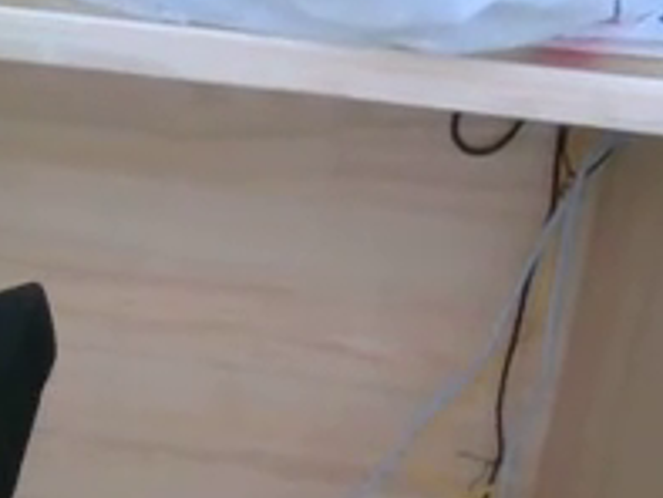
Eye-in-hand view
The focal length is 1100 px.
The spot at pixel (156,392) is at a depth of 107 cm.
The distance between the lens and the spot at pixel (338,227) is 94 cm.
Of the spot at pixel (334,223) and the spot at pixel (469,85), the more distant from the viewpoint is the spot at pixel (334,223).
The range from the camera to the spot at pixel (429,378) is 100 cm.
The spot at pixel (620,398) sits 65 cm from the camera.
